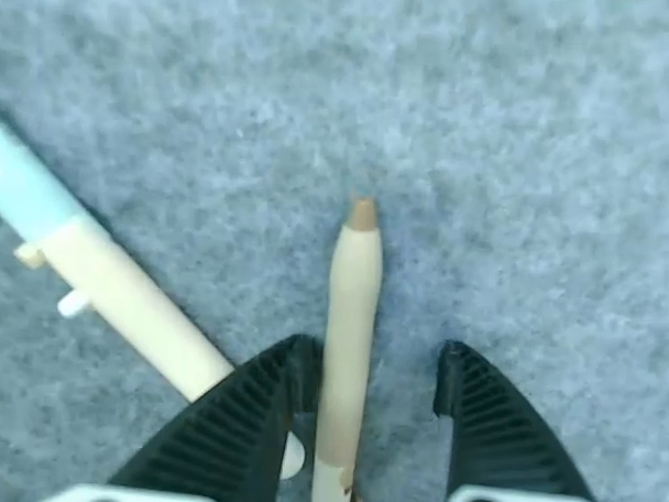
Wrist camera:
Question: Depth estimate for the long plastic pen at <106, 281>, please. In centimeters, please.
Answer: Measured from the camera, the long plastic pen at <106, 281> is 10.2cm away.

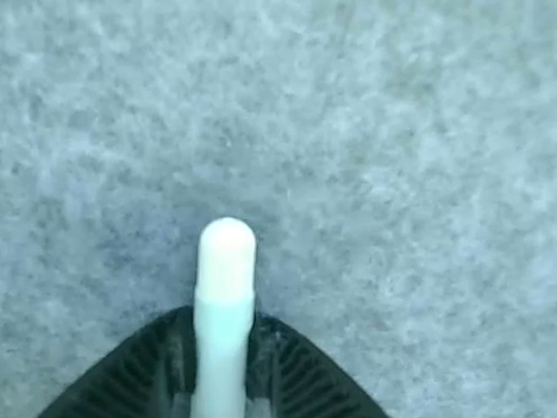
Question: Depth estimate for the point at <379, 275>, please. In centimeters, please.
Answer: Measured from the camera, the point at <379, 275> is 11.4cm away.

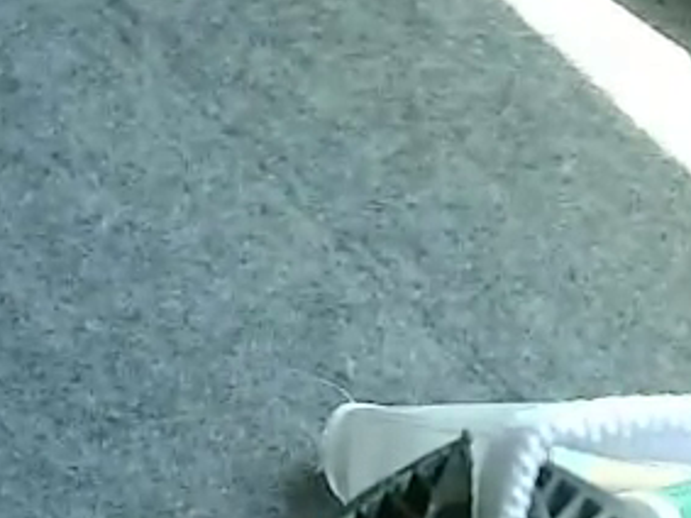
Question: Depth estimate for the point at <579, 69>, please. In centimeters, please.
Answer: Measured from the camera, the point at <579, 69> is 40.7cm away.

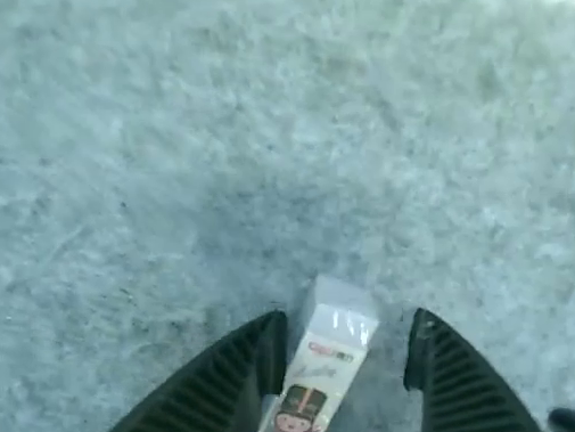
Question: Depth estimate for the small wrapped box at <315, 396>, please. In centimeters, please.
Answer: Measured from the camera, the small wrapped box at <315, 396> is 11.9cm away.

